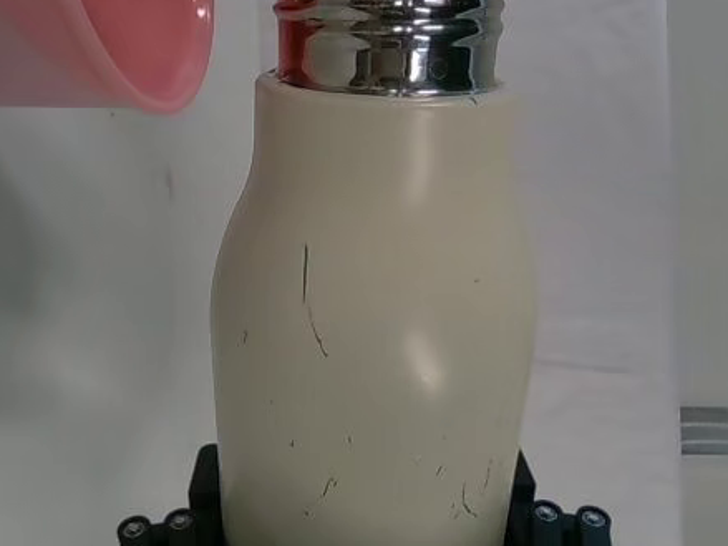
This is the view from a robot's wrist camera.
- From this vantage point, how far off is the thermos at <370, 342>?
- The thermos at <370, 342> appears at a camera distance of 4.4 in.
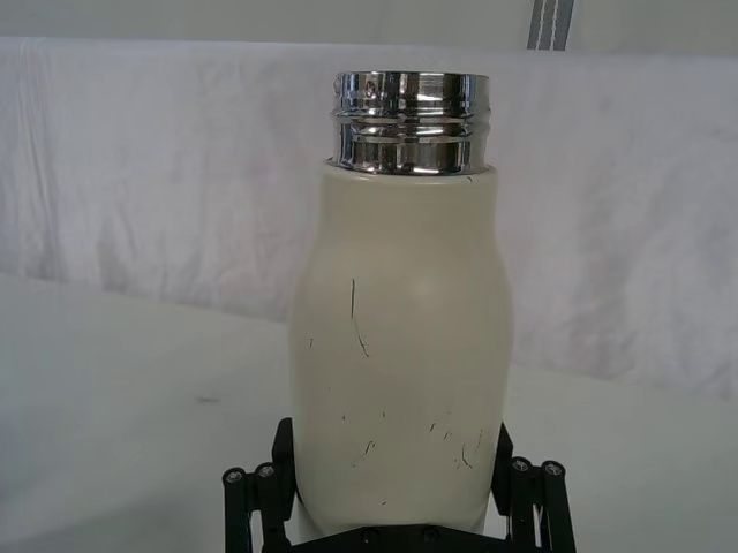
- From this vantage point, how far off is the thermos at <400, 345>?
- The thermos at <400, 345> appears at a camera distance of 4.3 in.
